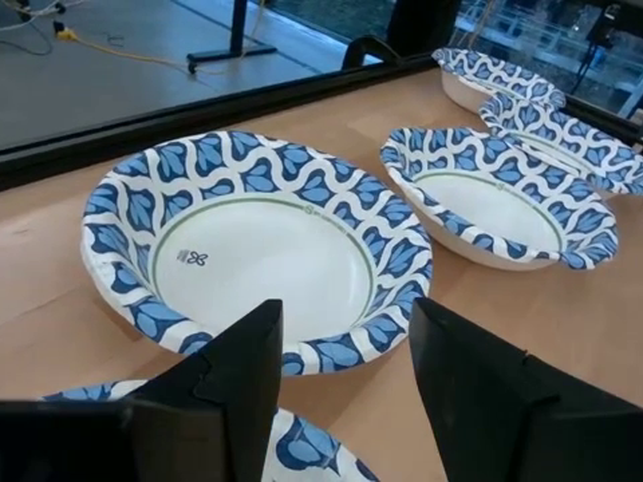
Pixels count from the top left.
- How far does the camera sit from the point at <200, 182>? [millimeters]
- 284 millimeters
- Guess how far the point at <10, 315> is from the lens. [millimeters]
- 207 millimeters
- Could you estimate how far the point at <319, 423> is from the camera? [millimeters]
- 204 millimeters
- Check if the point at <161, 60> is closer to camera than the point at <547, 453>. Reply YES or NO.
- NO
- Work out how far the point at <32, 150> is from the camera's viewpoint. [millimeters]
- 278 millimeters
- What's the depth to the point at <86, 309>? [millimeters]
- 219 millimeters
